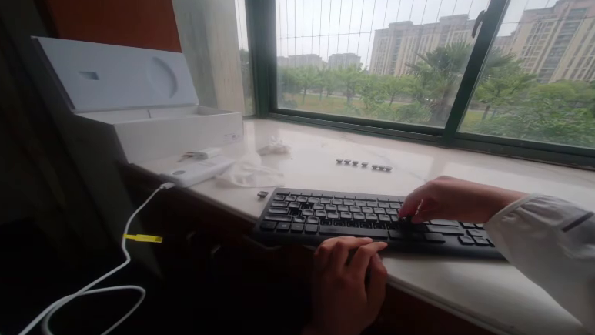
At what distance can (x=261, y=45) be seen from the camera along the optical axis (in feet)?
3.710

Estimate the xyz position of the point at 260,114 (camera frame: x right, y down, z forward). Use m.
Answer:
(-0.194, -0.394, 1.356)

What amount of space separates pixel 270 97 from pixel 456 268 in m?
1.267

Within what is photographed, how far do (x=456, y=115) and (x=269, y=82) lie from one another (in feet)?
3.012

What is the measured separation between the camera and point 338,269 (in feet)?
0.858

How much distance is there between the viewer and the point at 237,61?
202.8cm

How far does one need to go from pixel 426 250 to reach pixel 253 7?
54.12 inches

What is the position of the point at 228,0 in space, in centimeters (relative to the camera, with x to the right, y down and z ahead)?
(-48.7, -160.7, 179.0)

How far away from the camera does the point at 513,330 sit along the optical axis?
0.198 m

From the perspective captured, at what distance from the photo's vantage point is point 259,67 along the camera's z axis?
1.208m

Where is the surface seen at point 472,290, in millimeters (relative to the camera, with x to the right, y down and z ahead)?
(188, 173, 234)

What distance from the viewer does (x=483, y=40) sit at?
2.016 ft

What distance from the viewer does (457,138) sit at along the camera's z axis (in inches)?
30.79

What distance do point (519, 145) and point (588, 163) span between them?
0.208 m

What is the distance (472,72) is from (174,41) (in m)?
0.952

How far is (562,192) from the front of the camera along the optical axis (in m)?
0.508

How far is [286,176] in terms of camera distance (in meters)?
0.547
